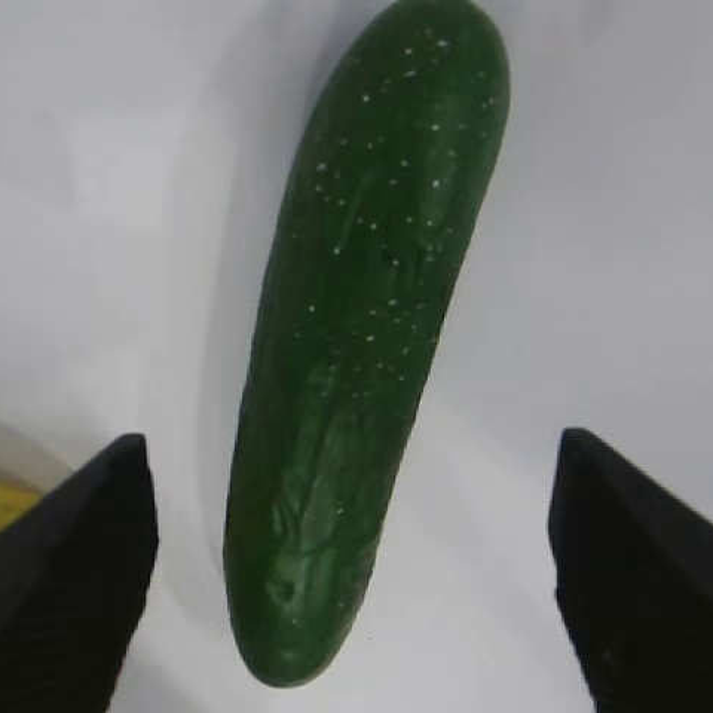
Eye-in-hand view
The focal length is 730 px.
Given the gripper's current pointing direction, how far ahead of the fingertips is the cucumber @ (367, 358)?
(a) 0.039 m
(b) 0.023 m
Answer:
(a) 0.039 m
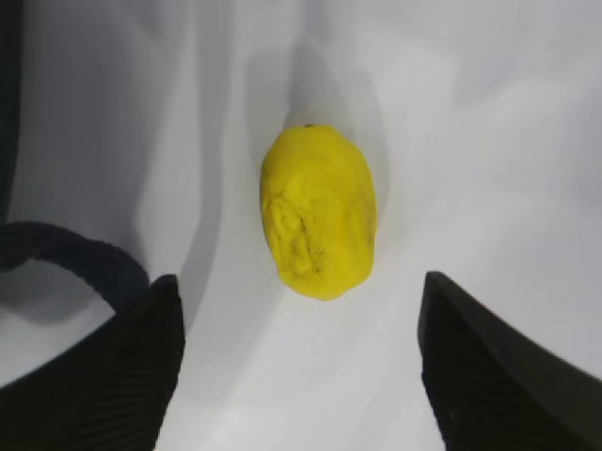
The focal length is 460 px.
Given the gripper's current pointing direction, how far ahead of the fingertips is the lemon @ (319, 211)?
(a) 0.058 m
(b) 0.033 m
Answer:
(a) 0.058 m
